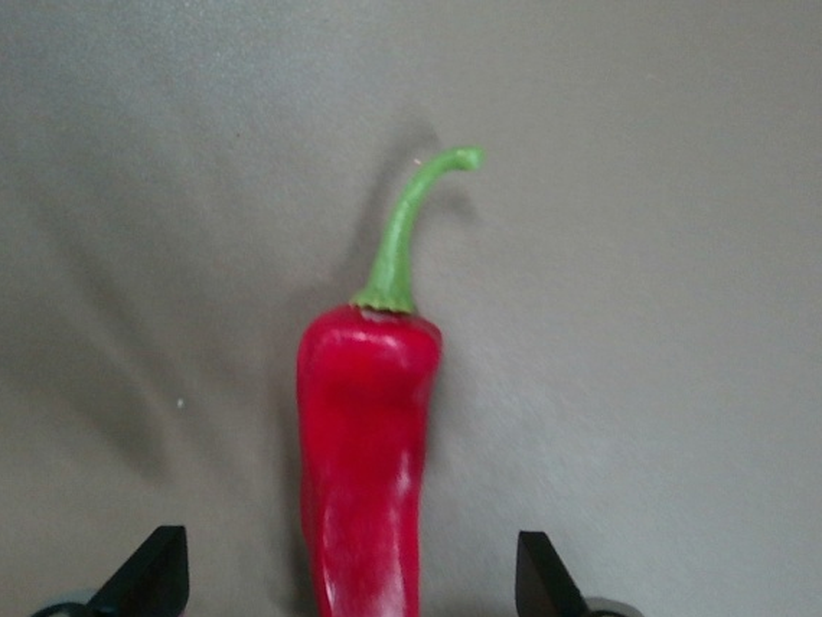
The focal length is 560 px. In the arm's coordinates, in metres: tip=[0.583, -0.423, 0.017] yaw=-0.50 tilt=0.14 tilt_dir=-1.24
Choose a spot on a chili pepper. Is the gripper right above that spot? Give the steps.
Chili pepper: pixel (369, 353)
Going straight down, the gripper lands at: (353, 563)
Error right in the picture: about 0.007 m
Error up in the picture: about 0.064 m
Picture right, in the arm's axes = (cos(yaw), sin(yaw)) = (cos(-0.50), sin(-0.50)) = (0.878, -0.479)
Picture up, in the arm's axes = (-sin(yaw), cos(yaw)) = (0.479, 0.878)
Move = error right * picture right + error up * picture up = 0.007 * (0.878, -0.479) + 0.064 * (0.479, 0.878) = (0.037, 0.053) m
Goal = tip + move = (0.583, -0.423) + (0.037, 0.053) = (0.620, -0.370) m
Length of the move = sqrt(0.037^2 + 0.053^2) = 0.065 m
Lined up (within 0.02 m)? 0.065 >= 0.02, so no
